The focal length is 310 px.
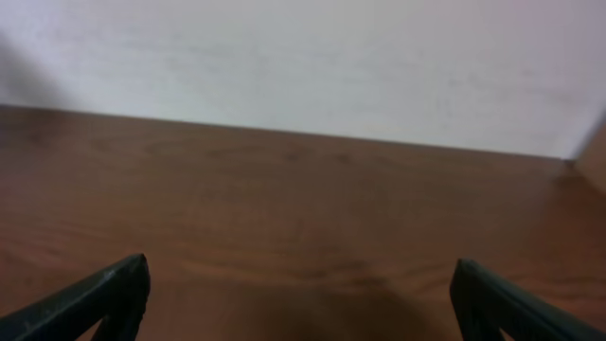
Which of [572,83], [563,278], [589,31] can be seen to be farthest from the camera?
[572,83]

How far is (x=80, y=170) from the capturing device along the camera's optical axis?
0.458m

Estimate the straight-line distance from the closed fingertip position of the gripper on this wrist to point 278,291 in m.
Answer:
0.245

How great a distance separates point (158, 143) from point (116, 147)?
66 millimetres

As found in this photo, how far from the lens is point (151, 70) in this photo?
0.553m

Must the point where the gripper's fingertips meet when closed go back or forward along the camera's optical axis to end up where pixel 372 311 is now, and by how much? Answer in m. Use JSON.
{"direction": "forward", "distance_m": 0.217}

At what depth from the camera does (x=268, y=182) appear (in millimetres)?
473

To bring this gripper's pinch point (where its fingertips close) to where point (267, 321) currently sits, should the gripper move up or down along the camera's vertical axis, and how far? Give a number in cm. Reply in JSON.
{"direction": "down", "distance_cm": 11.1}

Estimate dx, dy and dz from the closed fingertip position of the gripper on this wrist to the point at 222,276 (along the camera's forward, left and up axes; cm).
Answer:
(23.6, 8.3, -8.0)

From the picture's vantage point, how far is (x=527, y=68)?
1.706ft

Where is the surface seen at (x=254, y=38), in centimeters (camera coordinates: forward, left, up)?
(51.5, 7.7, 22.0)

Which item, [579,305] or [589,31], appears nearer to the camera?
[579,305]

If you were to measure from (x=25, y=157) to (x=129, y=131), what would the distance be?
0.501 feet

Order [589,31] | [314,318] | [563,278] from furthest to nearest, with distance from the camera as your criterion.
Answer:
[589,31] > [563,278] > [314,318]

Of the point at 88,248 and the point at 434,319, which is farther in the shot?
the point at 88,248

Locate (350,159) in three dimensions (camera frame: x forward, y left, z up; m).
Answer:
(0.545, -0.090, 0.017)

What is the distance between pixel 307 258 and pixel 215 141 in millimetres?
298

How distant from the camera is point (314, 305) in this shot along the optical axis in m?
0.311

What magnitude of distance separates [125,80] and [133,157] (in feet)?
0.563

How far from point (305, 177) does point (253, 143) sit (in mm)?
133

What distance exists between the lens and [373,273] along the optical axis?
0.350 m

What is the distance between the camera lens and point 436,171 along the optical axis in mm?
536

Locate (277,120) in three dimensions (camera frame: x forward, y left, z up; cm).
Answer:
(59.7, 4.3, 9.4)

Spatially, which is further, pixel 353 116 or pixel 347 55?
pixel 353 116

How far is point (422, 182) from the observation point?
0.508 metres

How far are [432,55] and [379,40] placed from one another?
0.311 feet

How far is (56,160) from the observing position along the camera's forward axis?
47.0 cm
